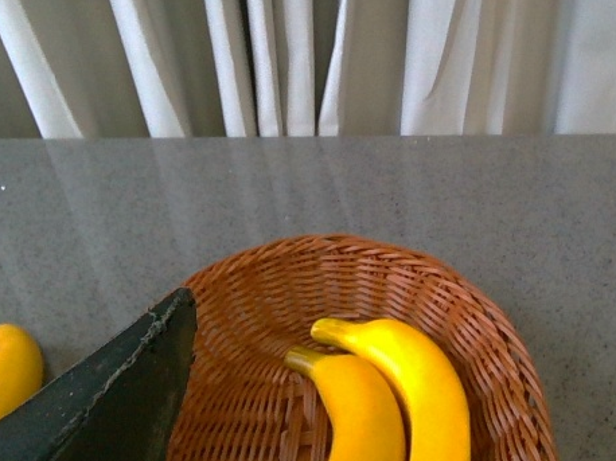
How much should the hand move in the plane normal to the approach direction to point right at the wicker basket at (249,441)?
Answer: 8.2 cm to the left, 21.8 cm down
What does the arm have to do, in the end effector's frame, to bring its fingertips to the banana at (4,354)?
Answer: 24.7 cm to the left, 19.6 cm down, 16.5 cm forward
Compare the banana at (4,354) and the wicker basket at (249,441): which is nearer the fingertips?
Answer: The wicker basket
